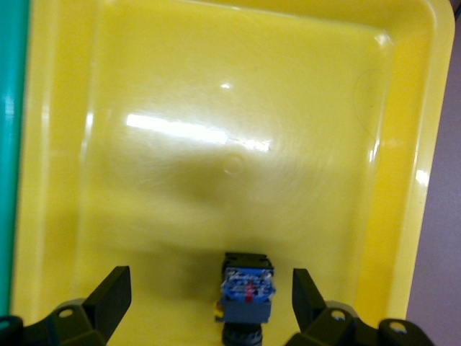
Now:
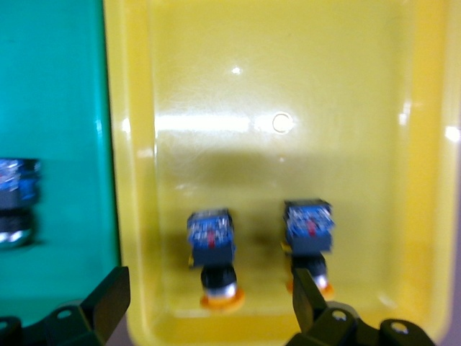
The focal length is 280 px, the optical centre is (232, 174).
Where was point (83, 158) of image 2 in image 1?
out of view
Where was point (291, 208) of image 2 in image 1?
[228, 268]
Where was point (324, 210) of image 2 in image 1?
[266, 273]
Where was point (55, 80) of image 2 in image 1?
out of view
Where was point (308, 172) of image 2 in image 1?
[257, 224]
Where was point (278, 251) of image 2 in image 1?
[211, 309]
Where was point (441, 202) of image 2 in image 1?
[394, 279]
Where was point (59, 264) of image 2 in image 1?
out of view
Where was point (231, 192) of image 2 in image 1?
[165, 235]
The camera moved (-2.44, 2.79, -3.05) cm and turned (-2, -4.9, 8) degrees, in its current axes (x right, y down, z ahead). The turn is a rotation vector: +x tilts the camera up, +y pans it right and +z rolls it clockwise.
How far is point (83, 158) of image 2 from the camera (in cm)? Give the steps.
In image 1: out of view, so can't triangulate
Estimated depth ≈ 23.9 cm
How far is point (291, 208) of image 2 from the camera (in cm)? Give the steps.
In image 1: (228, 268)
Lens distortion: small
Corrected for the turn = (228, 268) rotated by (2, 4.9, -8) degrees = (264, 256)
Disparity in y = 256 - 208 = 48 px
Pixels from centre = 256 - 174 = 82 px
Depth = (focal length × move down - pixels from centre × move ahead) / disparity = (280 × 2.79 - 82 × (-3.05)) / 48 = (781.2 - (-250.1)) / 48 = 1031.3 / 48 = 21.5 cm
